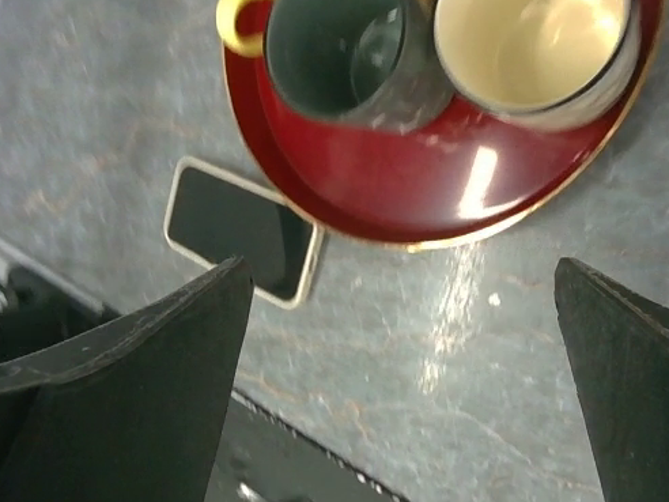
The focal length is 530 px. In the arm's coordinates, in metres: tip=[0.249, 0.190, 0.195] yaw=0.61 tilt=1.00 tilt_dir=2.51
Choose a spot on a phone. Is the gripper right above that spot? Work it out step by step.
Phone: pixel (223, 215)
Where the gripper would land: (549, 245)
Error right in the picture ≈ -0.249 m
Error up in the picture ≈ 0.022 m
Picture right, in the arm's axes = (cos(yaw), sin(yaw)) = (cos(0.61), sin(0.61)) = (0.820, 0.573)
Picture up, in the arm's axes = (-sin(yaw), cos(yaw)) = (-0.573, 0.820)
Move = error right * picture right + error up * picture up = -0.249 * (0.820, 0.573) + 0.022 * (-0.573, 0.820) = (-0.217, -0.125) m
New position = tip + move = (0.249, 0.190) + (-0.217, -0.125) = (0.032, 0.065) m
Length of the move = sqrt((-0.217)^2 + (-0.125)^2) = 0.250 m
Lined up (within 0.02 m)? 0.250 >= 0.02, so no
